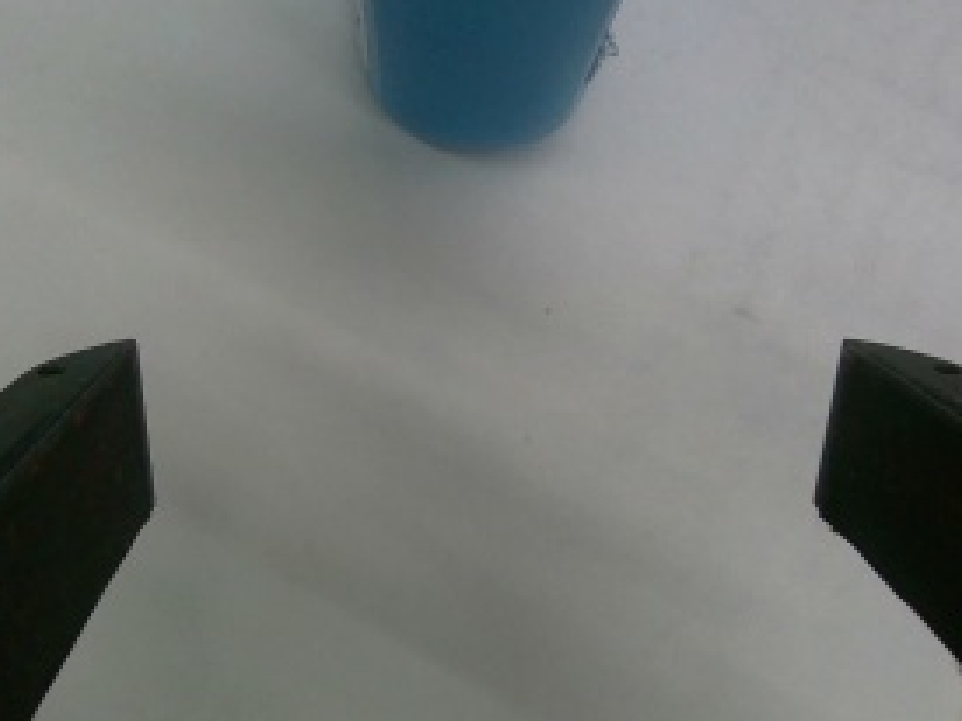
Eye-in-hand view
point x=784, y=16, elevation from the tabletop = 0.0in.
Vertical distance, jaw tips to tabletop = 1.4in.
